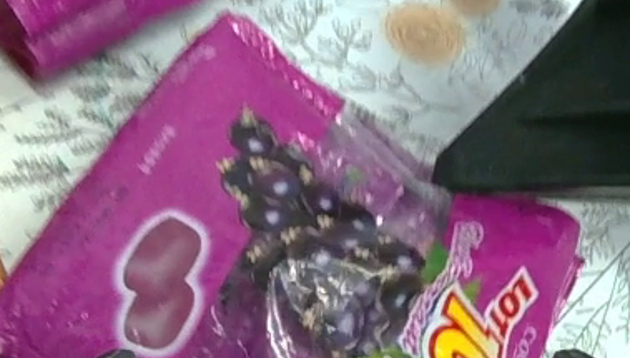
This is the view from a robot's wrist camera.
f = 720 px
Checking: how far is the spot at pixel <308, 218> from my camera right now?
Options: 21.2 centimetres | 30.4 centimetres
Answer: 21.2 centimetres
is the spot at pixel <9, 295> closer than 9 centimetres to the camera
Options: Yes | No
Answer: No
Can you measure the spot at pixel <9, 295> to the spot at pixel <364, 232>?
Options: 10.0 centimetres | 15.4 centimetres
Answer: 10.0 centimetres
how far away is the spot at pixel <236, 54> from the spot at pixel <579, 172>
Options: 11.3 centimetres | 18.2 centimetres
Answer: 11.3 centimetres
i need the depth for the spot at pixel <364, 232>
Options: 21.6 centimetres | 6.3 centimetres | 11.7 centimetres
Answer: 21.6 centimetres
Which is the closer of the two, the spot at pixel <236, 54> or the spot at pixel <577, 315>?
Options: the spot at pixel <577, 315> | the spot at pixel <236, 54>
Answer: the spot at pixel <236, 54>
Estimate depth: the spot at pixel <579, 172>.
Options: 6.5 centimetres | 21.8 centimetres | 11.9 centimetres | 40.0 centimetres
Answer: 21.8 centimetres
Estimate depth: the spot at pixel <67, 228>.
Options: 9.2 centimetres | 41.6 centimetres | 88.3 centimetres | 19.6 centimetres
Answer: 19.6 centimetres
